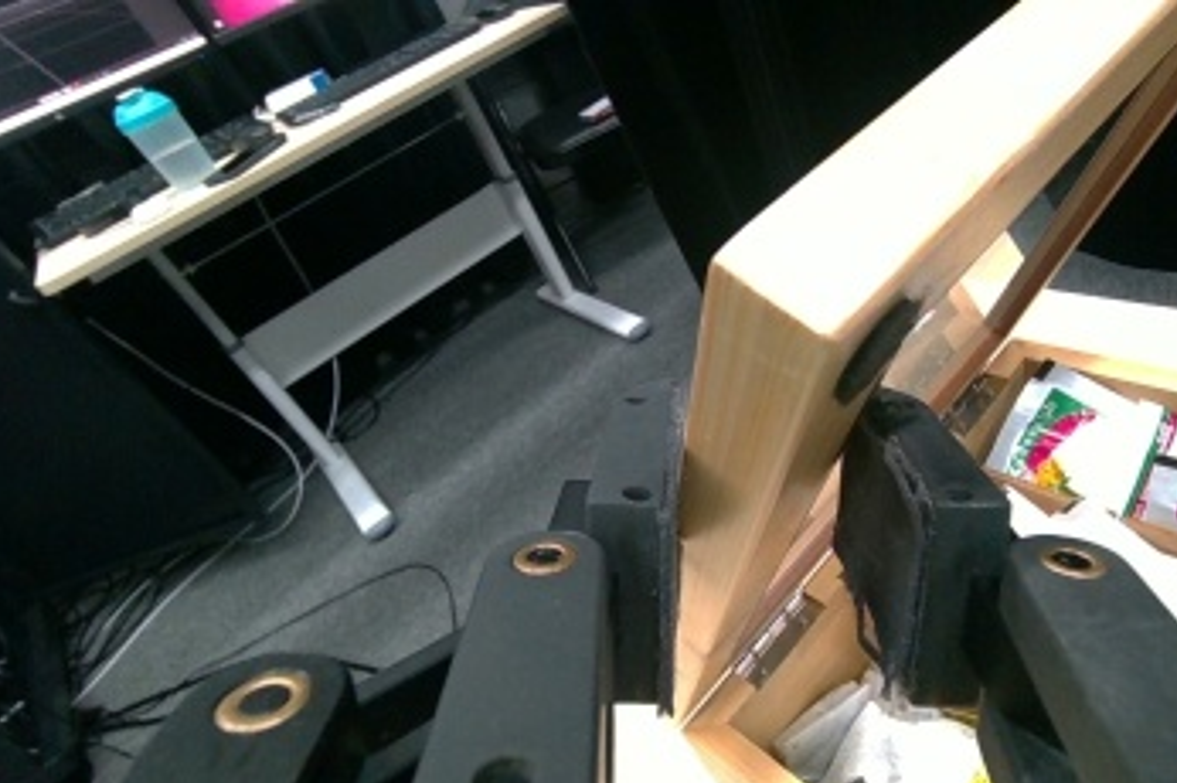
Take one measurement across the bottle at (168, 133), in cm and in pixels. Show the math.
Actual span ≈ 8.7 cm
Edges: (143, 156), (183, 120)
Span in pixels = sqrt((183 - 143)^2 + (156 - 120)^2) = 54 px
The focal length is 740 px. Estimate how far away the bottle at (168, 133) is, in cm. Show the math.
Distance = focal length * actual span / span in pixels = 740 * 8.7 / 54 = 119.2 cm
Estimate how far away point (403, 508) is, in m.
1.591
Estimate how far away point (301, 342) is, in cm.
166.1
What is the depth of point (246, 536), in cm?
170.1
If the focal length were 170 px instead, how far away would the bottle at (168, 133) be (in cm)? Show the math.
Distance = focal length * actual span / span in pixels = 170 * 8.7 / 54 = 27.4 cm
